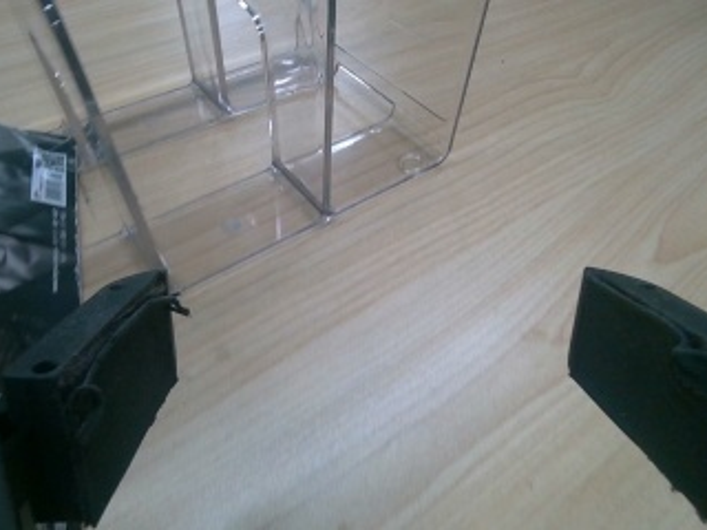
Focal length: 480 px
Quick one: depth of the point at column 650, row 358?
About 0.079m.
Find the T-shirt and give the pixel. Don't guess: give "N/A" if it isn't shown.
N/A
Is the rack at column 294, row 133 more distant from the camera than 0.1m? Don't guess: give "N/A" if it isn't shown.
Yes.
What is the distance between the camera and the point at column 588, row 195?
About 0.256m.
